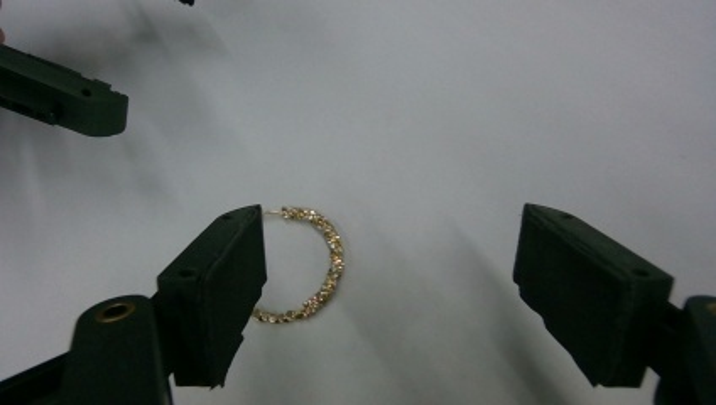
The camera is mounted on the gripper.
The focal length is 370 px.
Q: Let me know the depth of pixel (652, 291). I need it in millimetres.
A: 60 millimetres
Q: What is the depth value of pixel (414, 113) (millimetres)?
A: 162 millimetres
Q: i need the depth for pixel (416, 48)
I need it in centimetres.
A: 18.2 centimetres
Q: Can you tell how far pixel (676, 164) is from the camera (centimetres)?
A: 13.4 centimetres
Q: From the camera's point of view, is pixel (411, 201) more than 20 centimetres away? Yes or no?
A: no
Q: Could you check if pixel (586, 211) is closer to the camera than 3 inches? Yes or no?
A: no
